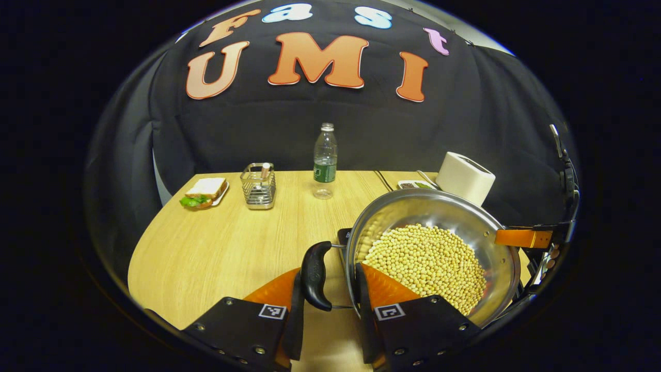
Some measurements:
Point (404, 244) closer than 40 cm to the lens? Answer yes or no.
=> Yes.
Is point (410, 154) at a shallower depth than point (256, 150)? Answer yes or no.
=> No.
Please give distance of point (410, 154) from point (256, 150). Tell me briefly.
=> They're about 71.7 cm apart.
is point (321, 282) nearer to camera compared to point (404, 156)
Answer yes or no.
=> Yes.
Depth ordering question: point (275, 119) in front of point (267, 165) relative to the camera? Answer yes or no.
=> No.
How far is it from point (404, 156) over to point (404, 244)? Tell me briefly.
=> ~65.6 cm
